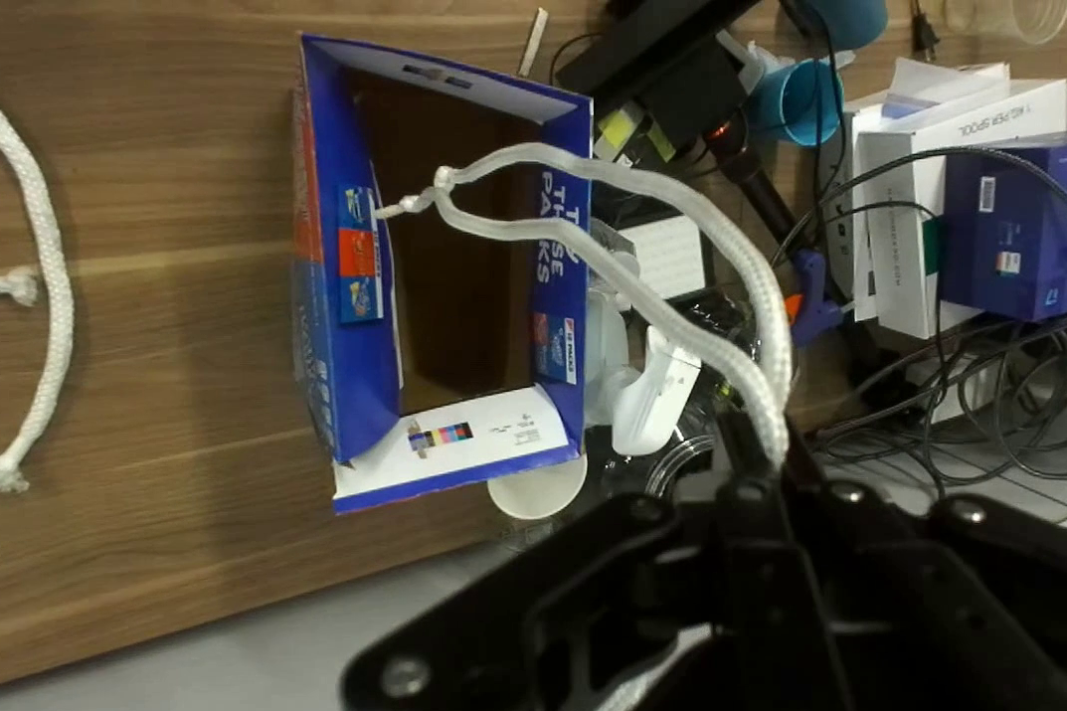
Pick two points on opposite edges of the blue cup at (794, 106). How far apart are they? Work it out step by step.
Physical span ≈ 7.1 cm
Edges: (794, 64), (794, 143)
Span in pixels = 143 - 64 = 79 px
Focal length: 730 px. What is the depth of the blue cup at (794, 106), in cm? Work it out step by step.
Depth = focal length * physical span / span in pixels = 730 * 7.1 / 79 = 65.6 cm
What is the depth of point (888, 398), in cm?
90.7
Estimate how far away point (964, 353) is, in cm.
80.2
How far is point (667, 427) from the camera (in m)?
0.504
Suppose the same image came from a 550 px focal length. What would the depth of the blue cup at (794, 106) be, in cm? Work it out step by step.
Depth = focal length * physical span / span in pixels = 550 * 7.1 / 79 = 49.4 cm
